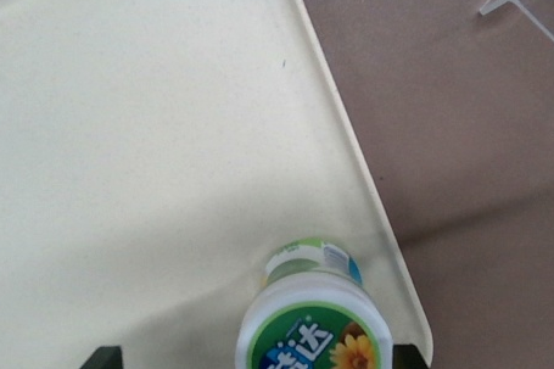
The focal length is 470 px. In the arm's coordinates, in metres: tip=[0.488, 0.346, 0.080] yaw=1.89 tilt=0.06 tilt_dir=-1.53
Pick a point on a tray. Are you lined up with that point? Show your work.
Tray: at (80, 201)
Spot straight below the gripper: (265, 339)
Error right in the image ≈ -0.103 m
Error up in the image ≈ 0.039 m
Image right, in the arm's axes = (cos(yaw), sin(yaw)) = (cos(1.89), sin(1.89)) = (-0.314, 0.949)
Image up, in the arm's axes = (-sin(yaw), cos(yaw)) = (-0.949, -0.314)
Move = error right × image right + error up × image up = -0.103 × (-0.314, 0.949) + 0.039 × (-0.949, -0.314) = (-0.005, -0.110) m
Goal = tip + move = (0.488, 0.346) + (-0.005, -0.110) = (0.483, 0.236) m
Distance to move = √((-0.005)² + (-0.110)²) = 0.110 m
Lined up (within 0.02 m)? 0.110 ≥ 0.02, so no
